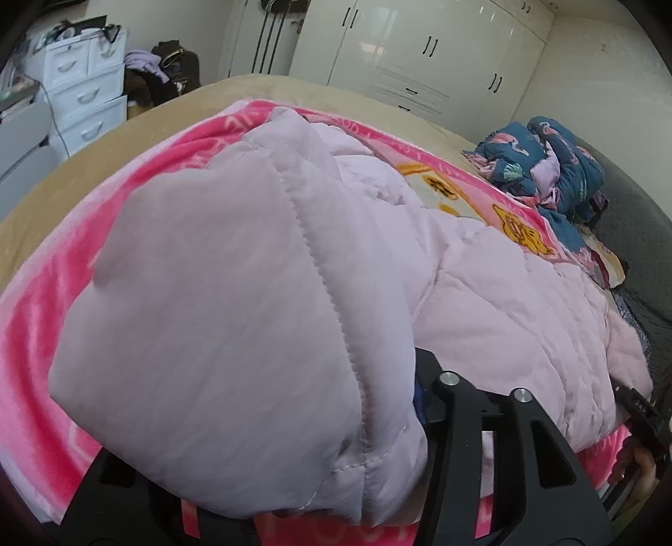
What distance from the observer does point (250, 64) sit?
7.476 feet

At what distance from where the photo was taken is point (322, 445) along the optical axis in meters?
0.052

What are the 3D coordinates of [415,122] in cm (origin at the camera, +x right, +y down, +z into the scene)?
(42.7, -78.0, 119.9)

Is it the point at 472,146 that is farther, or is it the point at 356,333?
the point at 472,146

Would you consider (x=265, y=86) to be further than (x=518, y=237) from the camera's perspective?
Yes

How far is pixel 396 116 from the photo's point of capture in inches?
45.06

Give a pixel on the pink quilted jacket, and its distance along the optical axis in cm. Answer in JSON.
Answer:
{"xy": [235, 336], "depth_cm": 4.9}

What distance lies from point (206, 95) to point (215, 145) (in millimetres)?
505

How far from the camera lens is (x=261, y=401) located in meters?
0.047

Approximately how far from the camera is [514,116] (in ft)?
6.674

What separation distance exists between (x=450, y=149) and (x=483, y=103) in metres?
1.864

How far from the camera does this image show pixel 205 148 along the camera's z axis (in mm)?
351

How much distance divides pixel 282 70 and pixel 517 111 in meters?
2.755

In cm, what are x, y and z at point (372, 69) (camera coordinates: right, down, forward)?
(34.5, -188.1, 192.3)

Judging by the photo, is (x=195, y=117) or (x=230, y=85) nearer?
(x=195, y=117)

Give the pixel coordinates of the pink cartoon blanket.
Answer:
[55, 318]

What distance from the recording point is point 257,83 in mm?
925

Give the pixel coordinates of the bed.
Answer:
(50, 197)

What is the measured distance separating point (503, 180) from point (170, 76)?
205.7 centimetres

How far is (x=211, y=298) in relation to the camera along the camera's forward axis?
4.9cm
